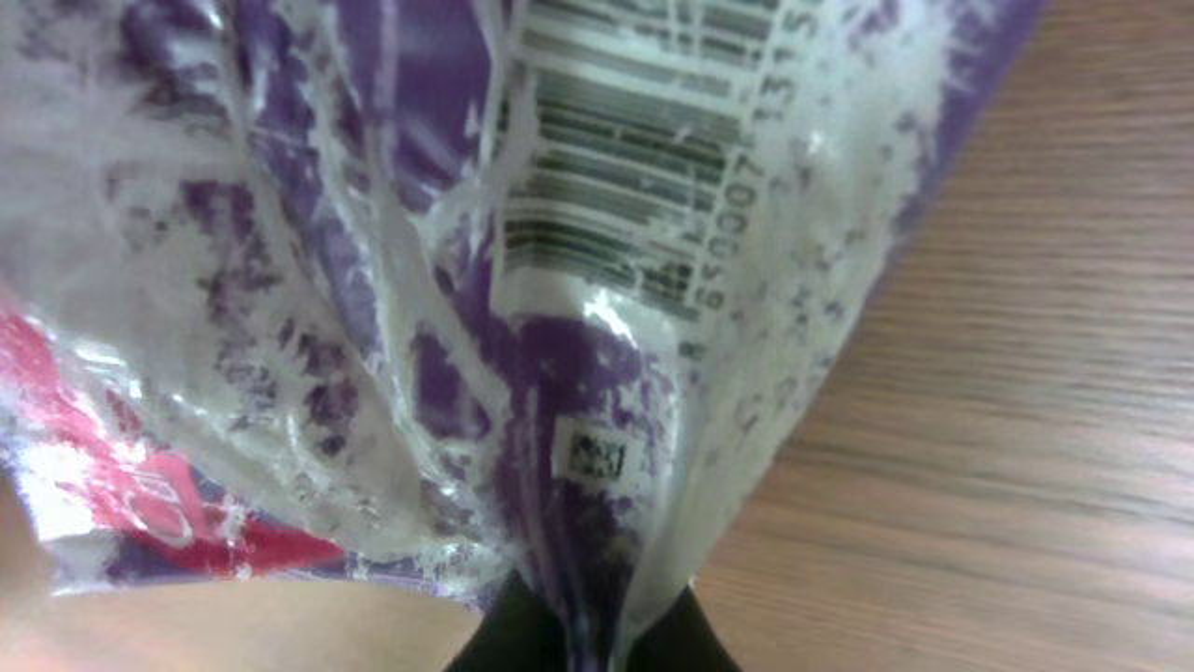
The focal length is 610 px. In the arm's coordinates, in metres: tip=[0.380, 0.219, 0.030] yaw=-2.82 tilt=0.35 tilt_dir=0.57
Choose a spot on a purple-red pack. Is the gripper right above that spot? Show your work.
Purple-red pack: pixel (541, 161)
Spot straight below the gripper: (651, 422)
Gap right in the image ≈ -0.018 m
Gap up in the image ≈ 0.053 m
Image right, in the arm's axes = (cos(yaw), sin(yaw)) = (cos(-2.82), sin(-2.82)) = (-0.949, -0.316)
Image up, in the arm's axes = (-sin(yaw), cos(yaw)) = (0.316, -0.949)
Move = gap right × image right + gap up × image up = -0.018 × (-0.949, -0.316) + 0.053 × (0.316, -0.949) = (0.034, -0.045) m
Goal = tip + move = (0.380, 0.219) + (0.034, -0.045) = (0.414, 0.174) m
Distance to move = √(0.034² + (-0.045)²) = 0.056 m
Lined up (within 0.02 m)? 0.056 ≥ 0.02, so no
